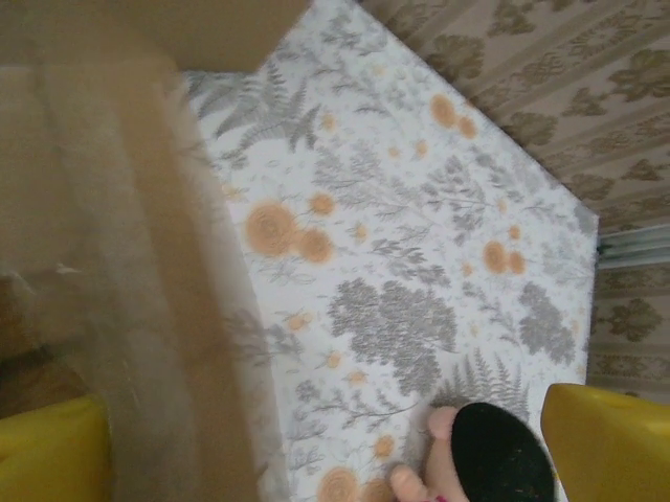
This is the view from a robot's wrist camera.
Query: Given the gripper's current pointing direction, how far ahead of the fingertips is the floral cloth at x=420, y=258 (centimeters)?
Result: 30.6 cm or so.
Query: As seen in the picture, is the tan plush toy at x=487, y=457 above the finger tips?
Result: Nope.
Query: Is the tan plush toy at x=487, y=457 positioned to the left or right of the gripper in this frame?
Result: Easy: right.
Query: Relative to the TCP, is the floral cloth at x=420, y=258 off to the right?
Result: Yep
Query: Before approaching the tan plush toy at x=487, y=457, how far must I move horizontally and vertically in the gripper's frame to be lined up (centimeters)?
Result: Move 12.0 cm right and 21.6 cm down.
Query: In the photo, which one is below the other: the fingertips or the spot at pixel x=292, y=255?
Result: In the photo, the fingertips are below the spot at pixel x=292, y=255.
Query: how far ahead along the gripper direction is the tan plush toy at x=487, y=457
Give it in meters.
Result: I'd say 0.154 m.
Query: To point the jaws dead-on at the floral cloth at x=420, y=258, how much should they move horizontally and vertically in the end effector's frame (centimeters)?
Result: You'd move 8.5 cm right and 11.3 cm down.
